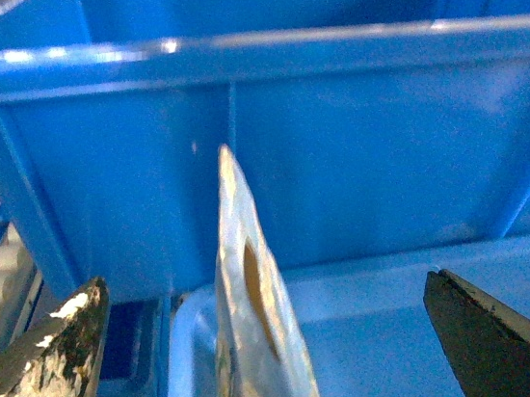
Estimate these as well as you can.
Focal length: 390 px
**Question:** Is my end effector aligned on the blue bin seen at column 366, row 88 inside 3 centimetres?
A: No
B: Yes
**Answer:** A

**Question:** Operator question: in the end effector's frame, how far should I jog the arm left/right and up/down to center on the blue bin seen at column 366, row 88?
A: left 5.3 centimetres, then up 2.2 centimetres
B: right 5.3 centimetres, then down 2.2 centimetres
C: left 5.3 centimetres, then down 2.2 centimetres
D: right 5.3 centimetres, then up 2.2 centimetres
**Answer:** D

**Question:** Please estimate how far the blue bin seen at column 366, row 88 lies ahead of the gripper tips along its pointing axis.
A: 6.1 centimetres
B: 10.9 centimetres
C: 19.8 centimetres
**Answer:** B

